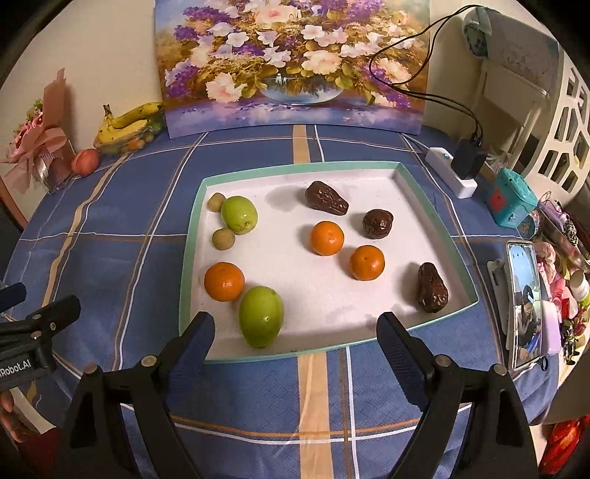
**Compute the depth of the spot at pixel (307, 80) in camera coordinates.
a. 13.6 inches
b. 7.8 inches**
a

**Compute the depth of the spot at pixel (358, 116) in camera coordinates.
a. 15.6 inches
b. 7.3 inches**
a

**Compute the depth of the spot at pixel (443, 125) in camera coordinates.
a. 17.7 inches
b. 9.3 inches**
a

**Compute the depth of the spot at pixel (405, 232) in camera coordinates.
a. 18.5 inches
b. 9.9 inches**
b

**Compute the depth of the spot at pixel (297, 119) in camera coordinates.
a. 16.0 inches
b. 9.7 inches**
a

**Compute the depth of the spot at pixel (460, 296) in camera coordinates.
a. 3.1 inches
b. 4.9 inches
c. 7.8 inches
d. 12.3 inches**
c

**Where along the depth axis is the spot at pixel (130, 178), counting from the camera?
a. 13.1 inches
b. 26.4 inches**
a

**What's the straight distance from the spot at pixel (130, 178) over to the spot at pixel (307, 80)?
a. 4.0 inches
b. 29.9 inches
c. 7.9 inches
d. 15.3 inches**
d

